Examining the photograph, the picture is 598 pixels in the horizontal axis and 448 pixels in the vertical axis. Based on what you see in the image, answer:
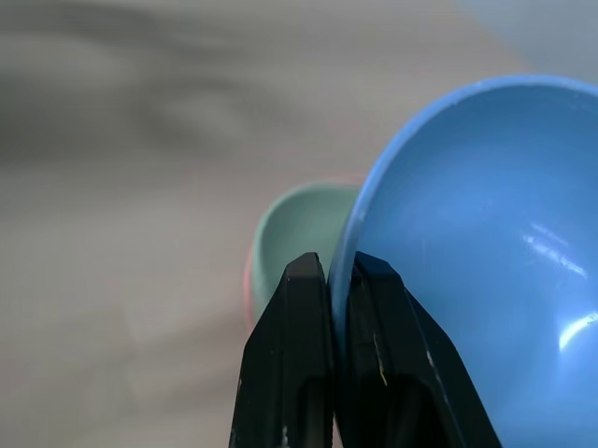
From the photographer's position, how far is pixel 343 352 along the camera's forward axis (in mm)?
69

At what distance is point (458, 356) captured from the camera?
0.064 meters

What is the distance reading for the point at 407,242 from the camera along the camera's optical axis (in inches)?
4.63

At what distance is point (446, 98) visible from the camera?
86 millimetres

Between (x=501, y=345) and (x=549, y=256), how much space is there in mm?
37

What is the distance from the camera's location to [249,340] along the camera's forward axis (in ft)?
0.221

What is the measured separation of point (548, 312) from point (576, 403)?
3.2 cm

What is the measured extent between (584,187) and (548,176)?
12mm

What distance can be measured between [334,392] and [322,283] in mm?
20

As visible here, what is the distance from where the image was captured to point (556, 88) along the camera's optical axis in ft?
0.315

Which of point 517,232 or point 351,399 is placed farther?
point 517,232

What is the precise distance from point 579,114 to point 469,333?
76mm

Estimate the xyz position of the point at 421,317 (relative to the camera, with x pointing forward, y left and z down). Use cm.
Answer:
(6.8, -2.3, 1.7)

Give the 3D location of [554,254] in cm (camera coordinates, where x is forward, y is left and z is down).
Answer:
(13.3, -9.5, 1.1)

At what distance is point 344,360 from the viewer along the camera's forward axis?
0.223 ft

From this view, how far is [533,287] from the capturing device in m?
0.133

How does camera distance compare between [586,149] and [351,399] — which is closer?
[351,399]

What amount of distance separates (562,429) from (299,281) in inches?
4.81

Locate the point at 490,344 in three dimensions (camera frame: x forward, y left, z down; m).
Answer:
(0.129, -0.069, 0.043)

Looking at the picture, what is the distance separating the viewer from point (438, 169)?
0.373ft

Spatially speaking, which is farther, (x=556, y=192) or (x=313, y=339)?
(x=556, y=192)
